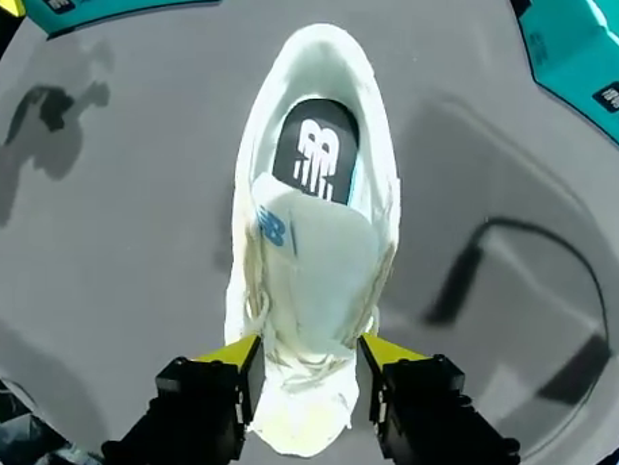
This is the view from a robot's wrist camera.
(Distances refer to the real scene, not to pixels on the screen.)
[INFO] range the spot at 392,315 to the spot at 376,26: 11.4 in.
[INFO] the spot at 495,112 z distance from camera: 9.3 in.
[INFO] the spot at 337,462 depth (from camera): 8.5 in.
